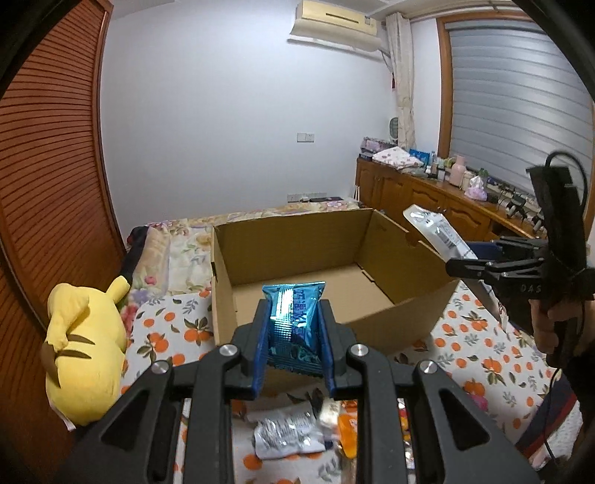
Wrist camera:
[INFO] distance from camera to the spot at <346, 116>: 1.95 m
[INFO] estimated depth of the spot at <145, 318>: 0.32 m
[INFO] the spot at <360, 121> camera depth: 2.01 m
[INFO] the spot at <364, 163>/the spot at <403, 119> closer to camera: the spot at <403, 119>
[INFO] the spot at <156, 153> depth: 1.57 m
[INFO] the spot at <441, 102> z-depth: 1.38 m
